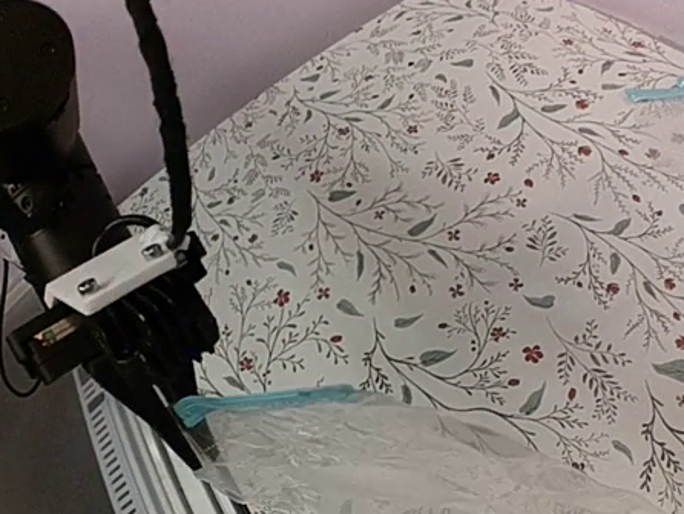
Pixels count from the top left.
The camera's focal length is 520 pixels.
closest between point (583, 45) and point (146, 132): point (583, 45)
additional distance point (476, 154) beyond point (19, 253): 331 mm
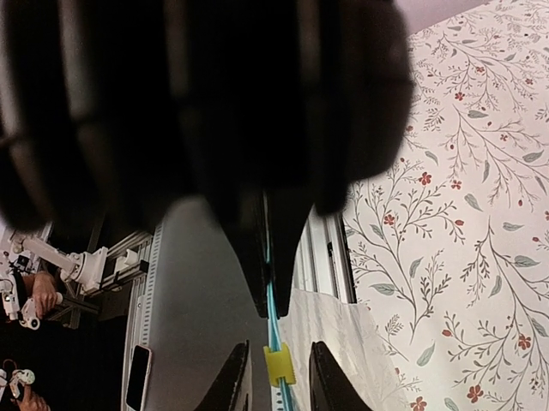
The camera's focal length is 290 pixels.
closest between point (530, 197) and point (112, 256): point (530, 197)
additional distance point (77, 299) beyond point (300, 345): 2051 mm
